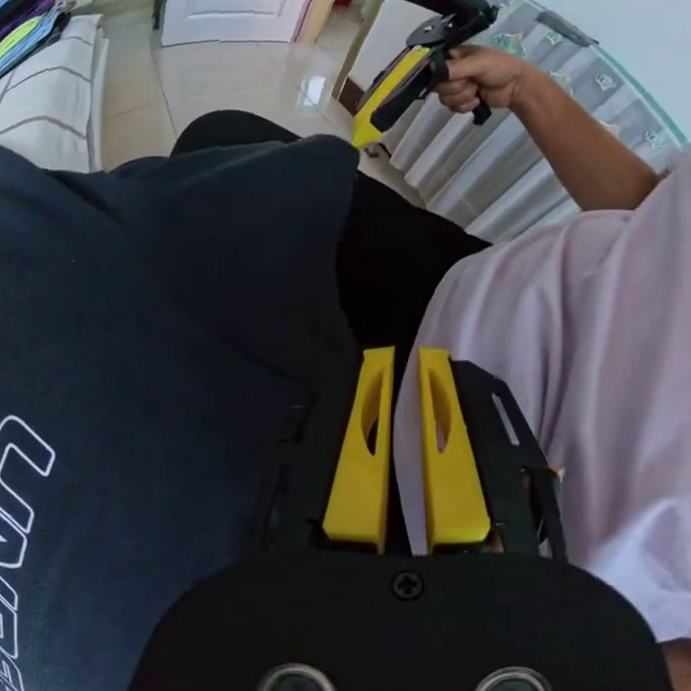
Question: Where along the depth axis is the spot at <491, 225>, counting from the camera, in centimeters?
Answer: About 92.8 cm

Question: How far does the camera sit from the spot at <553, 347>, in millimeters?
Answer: About 153 mm

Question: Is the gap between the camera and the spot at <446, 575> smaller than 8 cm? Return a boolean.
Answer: True

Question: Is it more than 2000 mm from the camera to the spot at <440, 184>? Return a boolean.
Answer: False

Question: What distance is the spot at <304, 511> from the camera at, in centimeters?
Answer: About 6.7 cm

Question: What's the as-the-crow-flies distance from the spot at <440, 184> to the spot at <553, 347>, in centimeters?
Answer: About 109.8 cm

